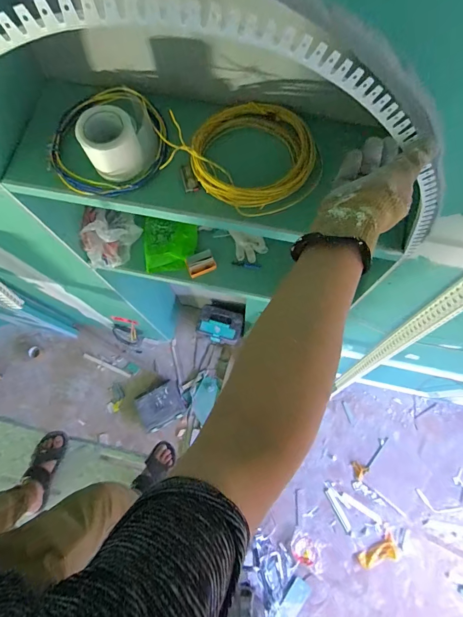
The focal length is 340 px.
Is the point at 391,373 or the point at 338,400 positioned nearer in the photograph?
the point at 391,373

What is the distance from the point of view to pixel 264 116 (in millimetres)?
783

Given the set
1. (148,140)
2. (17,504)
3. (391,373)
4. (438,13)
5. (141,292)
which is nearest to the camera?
(438,13)

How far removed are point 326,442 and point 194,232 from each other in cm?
193.2

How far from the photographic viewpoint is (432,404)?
245.2cm

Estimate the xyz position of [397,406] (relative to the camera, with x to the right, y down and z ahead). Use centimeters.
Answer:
(121.4, 71.7, 246.6)

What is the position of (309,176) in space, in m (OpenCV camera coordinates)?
(0.169, -0.284, 0.729)

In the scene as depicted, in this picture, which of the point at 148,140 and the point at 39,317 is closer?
the point at 148,140

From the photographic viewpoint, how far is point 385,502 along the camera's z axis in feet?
7.456

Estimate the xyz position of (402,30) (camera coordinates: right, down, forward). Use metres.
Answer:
(0.163, -0.264, 0.321)

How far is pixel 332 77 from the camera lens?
0.309m

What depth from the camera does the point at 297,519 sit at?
7.301 ft

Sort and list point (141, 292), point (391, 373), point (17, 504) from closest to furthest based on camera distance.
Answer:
point (17, 504) < point (391, 373) < point (141, 292)

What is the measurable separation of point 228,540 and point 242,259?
3.337ft

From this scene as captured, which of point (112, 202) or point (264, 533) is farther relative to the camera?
point (264, 533)

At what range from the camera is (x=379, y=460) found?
2.358 m

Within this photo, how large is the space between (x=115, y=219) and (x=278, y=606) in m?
2.450

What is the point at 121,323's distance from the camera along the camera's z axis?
87.09 inches

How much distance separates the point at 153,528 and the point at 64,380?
104.51 inches

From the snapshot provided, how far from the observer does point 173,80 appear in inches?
30.55

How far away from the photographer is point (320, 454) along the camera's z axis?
2371 mm

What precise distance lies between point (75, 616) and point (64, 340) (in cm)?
270.3

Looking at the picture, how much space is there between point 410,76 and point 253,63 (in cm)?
44.5
